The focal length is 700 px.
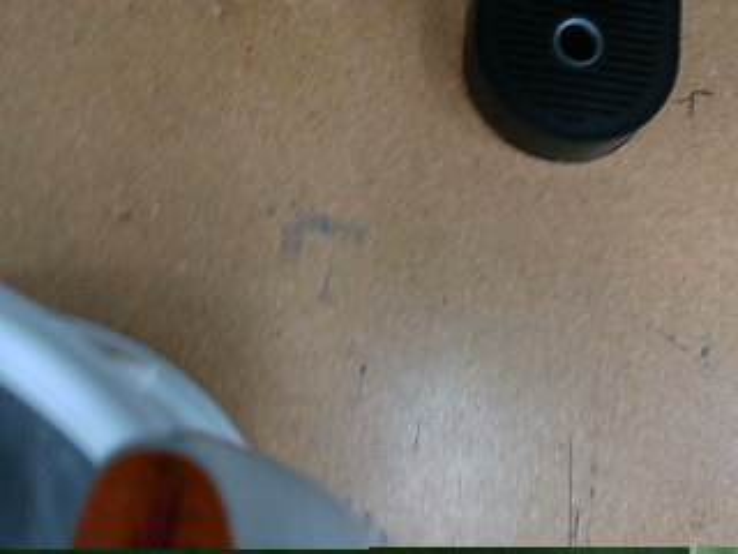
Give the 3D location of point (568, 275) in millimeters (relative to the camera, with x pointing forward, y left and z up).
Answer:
(401, -107, 0)

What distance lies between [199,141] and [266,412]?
151mm

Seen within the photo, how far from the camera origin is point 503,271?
0.397m

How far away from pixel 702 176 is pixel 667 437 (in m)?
0.154

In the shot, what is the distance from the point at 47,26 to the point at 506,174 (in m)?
0.267

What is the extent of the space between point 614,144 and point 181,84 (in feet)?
0.797

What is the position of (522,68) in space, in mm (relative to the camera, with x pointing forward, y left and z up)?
(387, -77, 114)

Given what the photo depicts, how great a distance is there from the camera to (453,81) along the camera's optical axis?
41.2cm

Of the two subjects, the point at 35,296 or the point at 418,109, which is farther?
the point at 418,109

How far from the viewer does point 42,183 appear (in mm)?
375

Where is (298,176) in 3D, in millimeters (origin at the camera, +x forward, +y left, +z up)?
(392, 45, 55)

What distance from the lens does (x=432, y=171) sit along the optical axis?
40.1cm

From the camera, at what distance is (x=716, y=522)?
0.387 metres

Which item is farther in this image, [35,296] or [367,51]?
[367,51]

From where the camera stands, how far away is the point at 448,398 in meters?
0.381

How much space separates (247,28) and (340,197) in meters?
0.110

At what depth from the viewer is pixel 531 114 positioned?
0.383 metres

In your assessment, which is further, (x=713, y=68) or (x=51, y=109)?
(x=713, y=68)

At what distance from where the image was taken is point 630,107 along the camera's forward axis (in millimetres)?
390

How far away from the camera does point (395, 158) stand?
40.0cm

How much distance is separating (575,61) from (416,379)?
197 millimetres
